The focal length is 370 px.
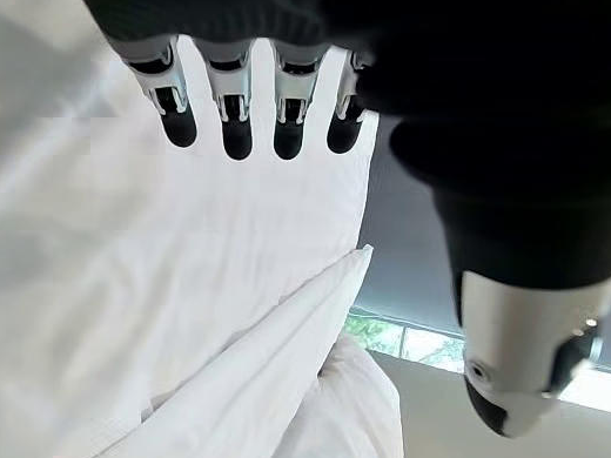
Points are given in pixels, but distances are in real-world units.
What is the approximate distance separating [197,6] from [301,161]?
49.4 cm

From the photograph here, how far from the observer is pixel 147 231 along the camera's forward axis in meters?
0.255

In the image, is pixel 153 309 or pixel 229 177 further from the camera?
pixel 229 177

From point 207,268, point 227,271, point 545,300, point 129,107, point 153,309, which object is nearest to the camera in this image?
point 545,300

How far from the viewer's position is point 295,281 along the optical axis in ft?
2.118

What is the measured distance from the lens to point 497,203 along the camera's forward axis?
0.060 m

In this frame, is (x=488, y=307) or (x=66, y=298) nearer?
(x=488, y=307)

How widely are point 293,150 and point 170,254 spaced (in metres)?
0.159

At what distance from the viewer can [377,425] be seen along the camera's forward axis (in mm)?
895

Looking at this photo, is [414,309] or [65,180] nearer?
[65,180]

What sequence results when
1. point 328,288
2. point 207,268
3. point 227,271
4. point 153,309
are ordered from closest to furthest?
point 153,309 < point 207,268 < point 227,271 < point 328,288

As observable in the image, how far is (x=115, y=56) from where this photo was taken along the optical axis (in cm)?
20.5

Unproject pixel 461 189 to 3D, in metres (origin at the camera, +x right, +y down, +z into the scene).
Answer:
(0.025, -0.006, 0.062)

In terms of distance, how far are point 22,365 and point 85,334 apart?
0.122 ft

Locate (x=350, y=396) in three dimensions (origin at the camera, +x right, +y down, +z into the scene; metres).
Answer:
(0.114, 0.425, 0.938)

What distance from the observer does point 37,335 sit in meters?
0.189

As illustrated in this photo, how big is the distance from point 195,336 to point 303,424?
521 millimetres

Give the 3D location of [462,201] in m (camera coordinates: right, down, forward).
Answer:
(0.026, -0.005, 0.064)

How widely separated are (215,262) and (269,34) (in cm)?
29.8

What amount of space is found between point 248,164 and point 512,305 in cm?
34.3

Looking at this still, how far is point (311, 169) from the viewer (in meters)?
0.622

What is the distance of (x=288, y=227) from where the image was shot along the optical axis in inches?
21.90

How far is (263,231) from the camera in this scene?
460mm
